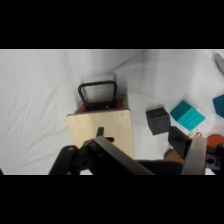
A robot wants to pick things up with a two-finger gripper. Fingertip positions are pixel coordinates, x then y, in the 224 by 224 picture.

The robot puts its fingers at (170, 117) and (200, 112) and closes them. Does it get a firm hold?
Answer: Yes

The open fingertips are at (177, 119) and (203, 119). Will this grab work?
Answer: No

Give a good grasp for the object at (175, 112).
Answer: [[176, 123], [194, 106]]

